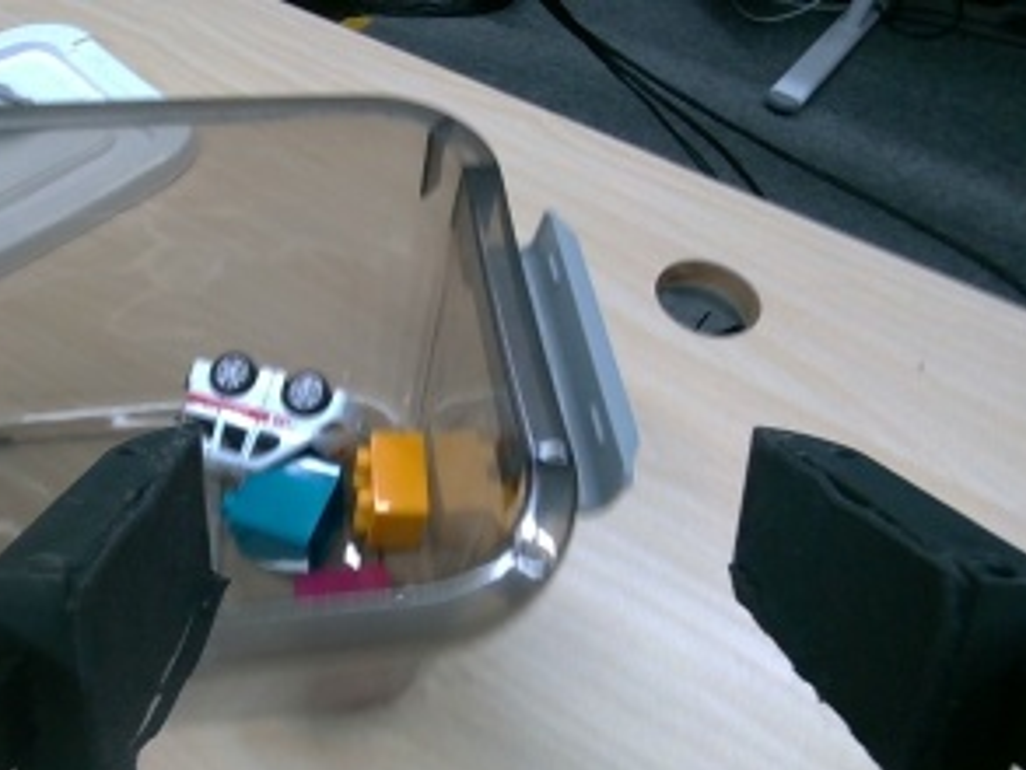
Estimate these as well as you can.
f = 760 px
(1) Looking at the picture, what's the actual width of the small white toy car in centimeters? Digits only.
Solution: 3.7
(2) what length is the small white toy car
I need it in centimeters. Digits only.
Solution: 5.3
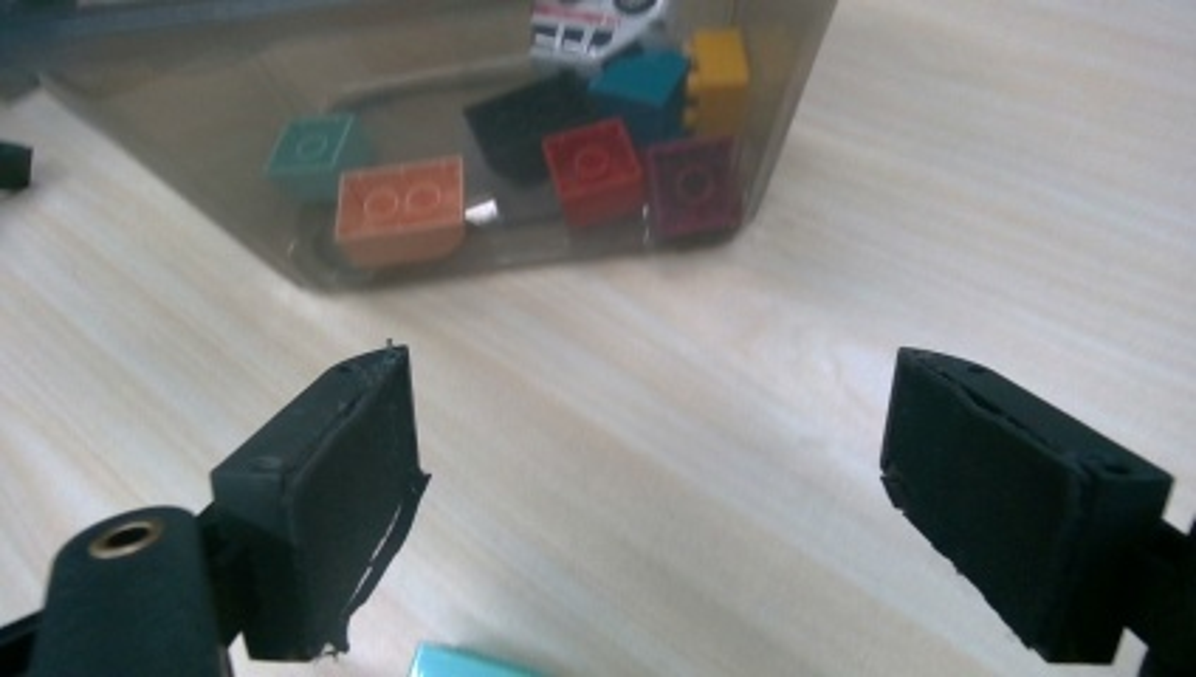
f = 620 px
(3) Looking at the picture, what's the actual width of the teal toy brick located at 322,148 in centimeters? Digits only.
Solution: 1.8
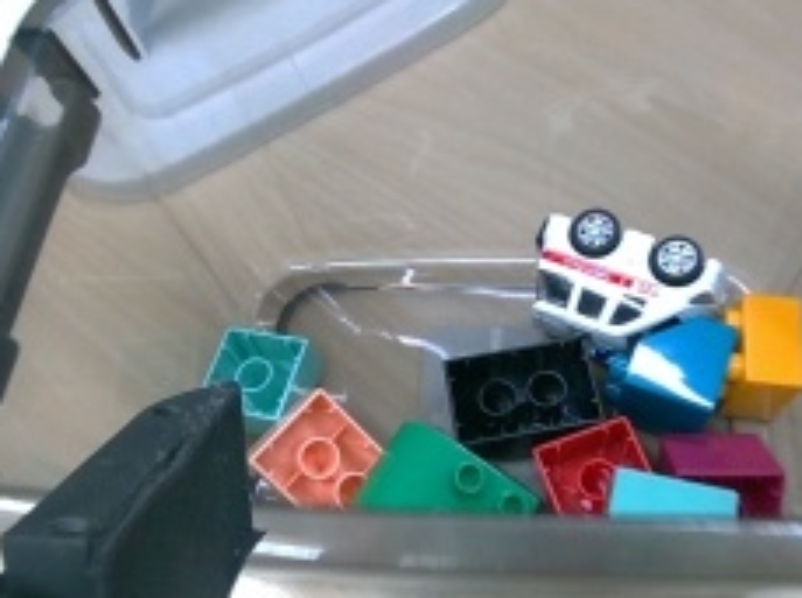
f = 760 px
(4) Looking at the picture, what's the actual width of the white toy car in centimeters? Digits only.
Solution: 3.9
